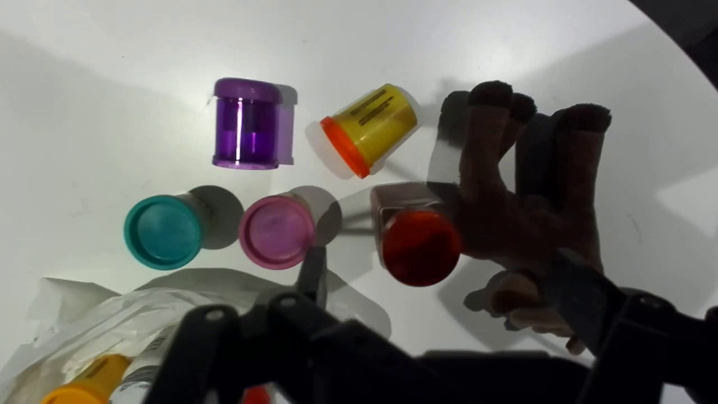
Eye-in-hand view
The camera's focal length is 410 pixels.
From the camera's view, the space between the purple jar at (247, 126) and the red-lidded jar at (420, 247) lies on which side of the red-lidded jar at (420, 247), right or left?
Left.
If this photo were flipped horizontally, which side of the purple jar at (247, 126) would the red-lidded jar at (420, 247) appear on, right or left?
Left.
